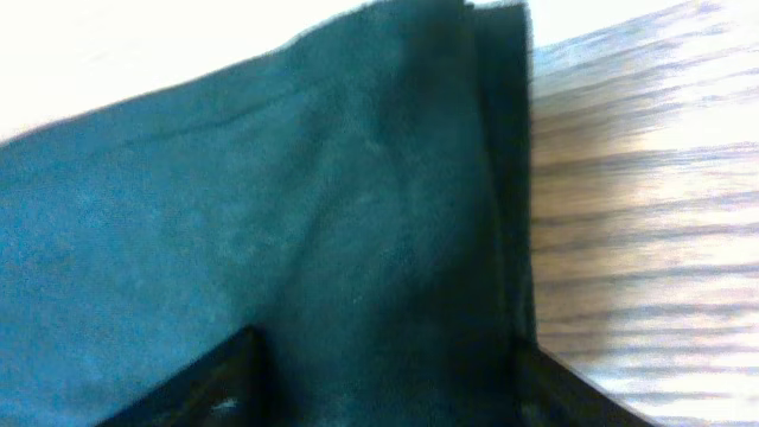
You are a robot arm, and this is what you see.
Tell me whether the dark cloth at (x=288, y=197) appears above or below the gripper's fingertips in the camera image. Above
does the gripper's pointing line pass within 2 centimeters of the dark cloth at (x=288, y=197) No
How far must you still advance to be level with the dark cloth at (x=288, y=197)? 0.6 inches
